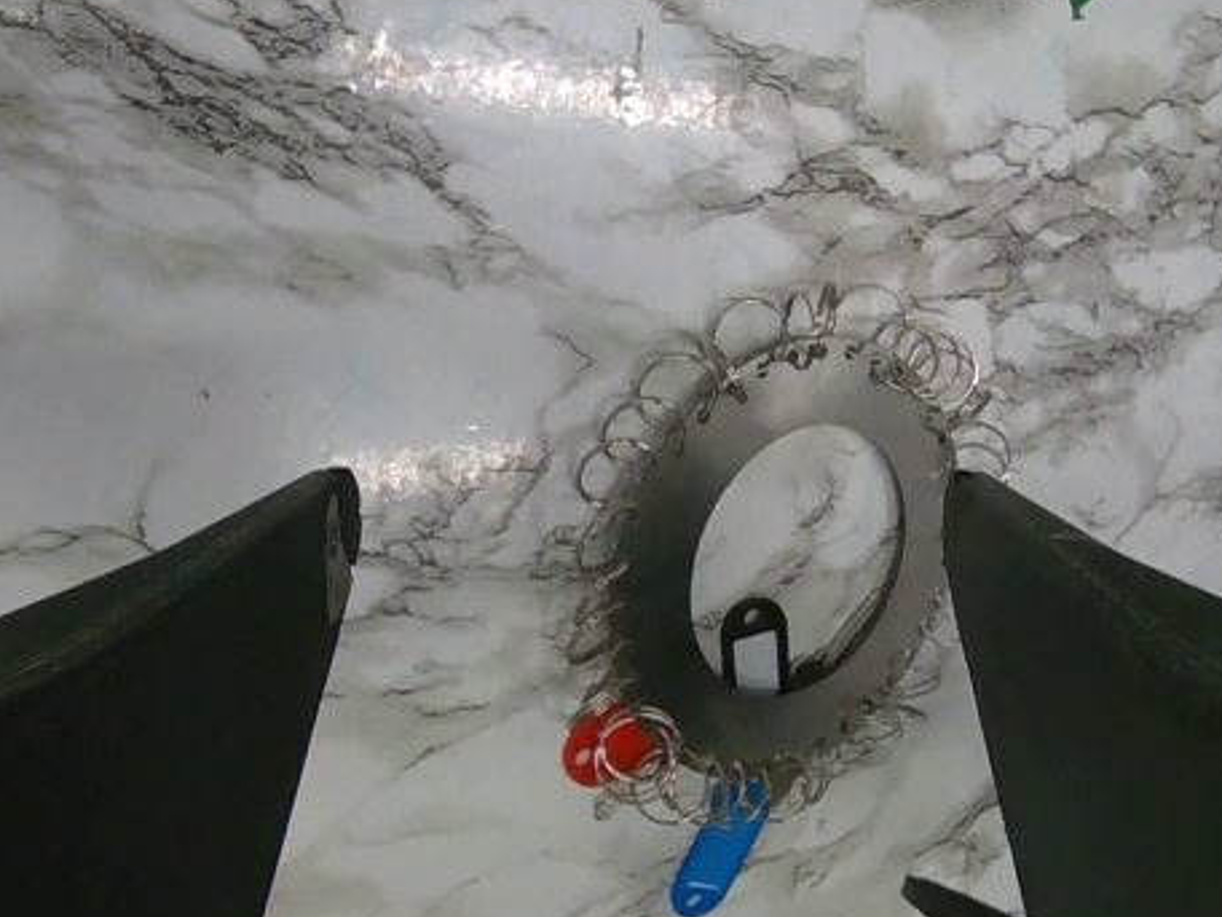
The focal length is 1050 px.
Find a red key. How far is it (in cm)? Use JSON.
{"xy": [625, 746], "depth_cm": 30.3}
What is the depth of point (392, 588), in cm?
25.7
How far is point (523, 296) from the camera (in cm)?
25.8
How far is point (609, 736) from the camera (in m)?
0.300
